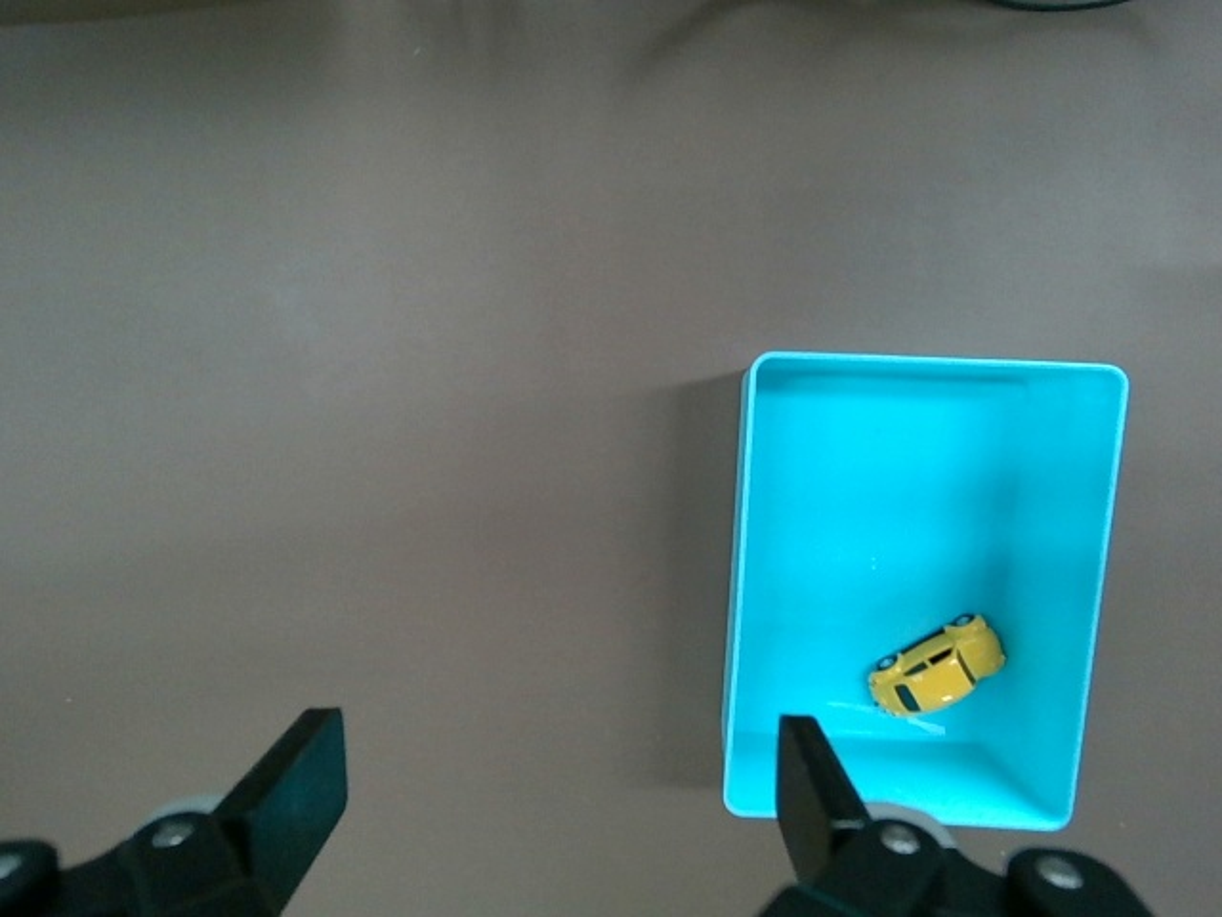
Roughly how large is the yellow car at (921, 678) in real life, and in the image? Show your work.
Physical size ≈ 10.3 cm
Opposite edges: (879, 702), (998, 637)
Size in the image = √((998 - 879)² + (702 - 637)²) = 136 px
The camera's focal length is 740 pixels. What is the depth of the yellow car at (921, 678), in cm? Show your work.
Depth = focal length · physical size / size in the image = 740 · 10.3 / 136 = 56.0 cm
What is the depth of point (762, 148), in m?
0.550
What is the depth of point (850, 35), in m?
0.537
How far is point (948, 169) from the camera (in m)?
0.547
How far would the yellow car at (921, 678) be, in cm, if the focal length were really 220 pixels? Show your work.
Depth = focal length · physical size / size in the image = 220 · 10.3 / 136 = 16.7 cm
